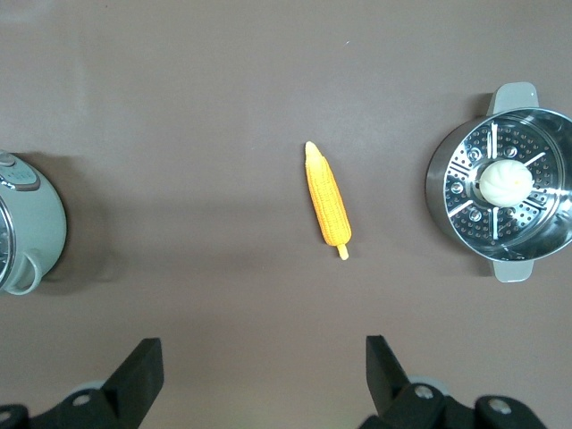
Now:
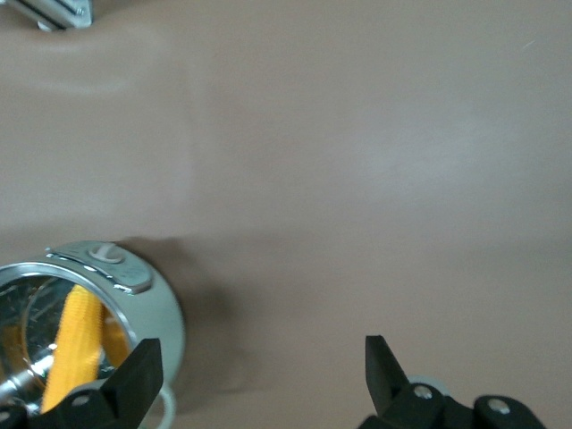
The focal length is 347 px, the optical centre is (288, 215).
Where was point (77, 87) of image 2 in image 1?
out of view
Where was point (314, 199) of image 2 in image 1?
[177, 141]
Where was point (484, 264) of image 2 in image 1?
[298, 207]
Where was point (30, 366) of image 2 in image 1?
out of view
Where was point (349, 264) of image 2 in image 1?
[199, 194]
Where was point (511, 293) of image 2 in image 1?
[315, 230]
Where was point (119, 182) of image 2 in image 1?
[23, 106]
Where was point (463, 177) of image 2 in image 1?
[290, 139]
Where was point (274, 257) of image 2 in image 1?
[144, 182]
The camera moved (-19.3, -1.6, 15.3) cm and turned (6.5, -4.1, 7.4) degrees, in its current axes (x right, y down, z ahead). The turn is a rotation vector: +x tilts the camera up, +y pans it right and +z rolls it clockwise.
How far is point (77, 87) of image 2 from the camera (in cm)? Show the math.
Same point in image 1: out of view, so can't triangulate
Depth by eye ≈ 48.6 cm
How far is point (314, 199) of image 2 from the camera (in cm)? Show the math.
Same point in image 1: (177, 141)
Lens distortion: small
Without the rotation = (177, 141) rotated by (-6.5, 4.1, -7.4) degrees = (199, 195)
Disparity in x = 199 − 314 = -115 px
Pixels from centre = 199 − 288 = -89 px
Depth = (focal length × move right − pixels from centre × move ahead) ÷ disparity = (347 × (-19.3) − (-89) × 15.3) ÷ (-115) = (-6697.1 − (-1361.7)) ÷ (-115) = -5335.4 ÷ (-115) = 46.4 cm
